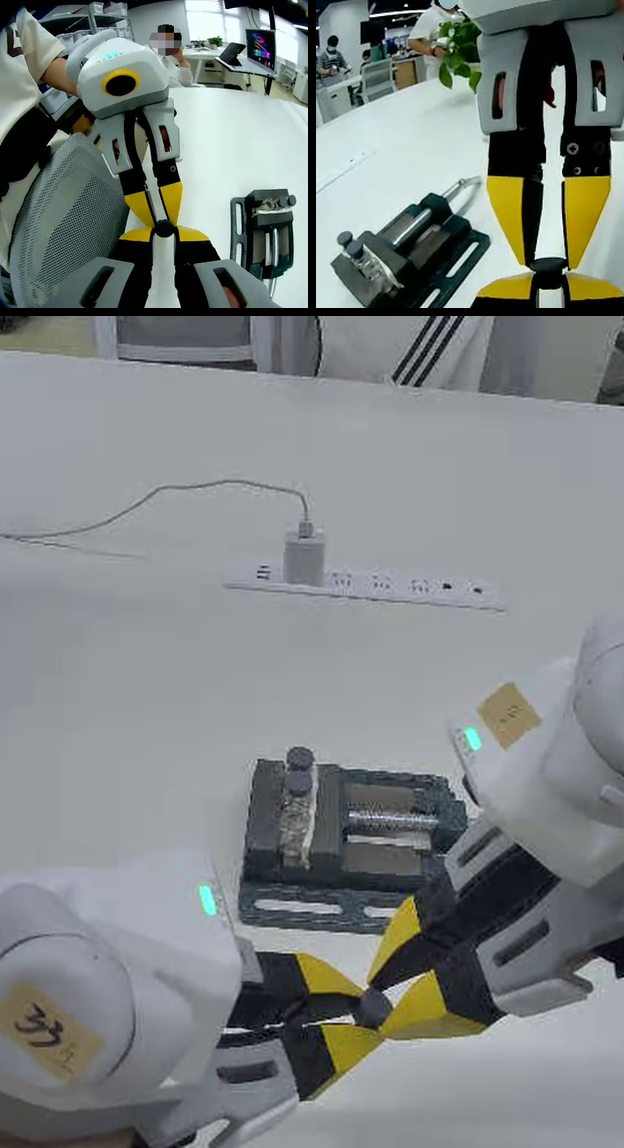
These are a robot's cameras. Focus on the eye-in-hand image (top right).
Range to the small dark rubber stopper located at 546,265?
approximately 10.3 centimeters

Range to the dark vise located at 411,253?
approximately 22.4 centimeters

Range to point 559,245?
approximately 22.8 centimeters

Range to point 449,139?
approximately 53.4 centimeters

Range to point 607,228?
approximately 23.0 centimeters

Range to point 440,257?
approximately 22.7 centimeters

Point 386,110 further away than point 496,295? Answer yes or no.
yes

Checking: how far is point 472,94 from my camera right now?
approximately 90.8 centimeters

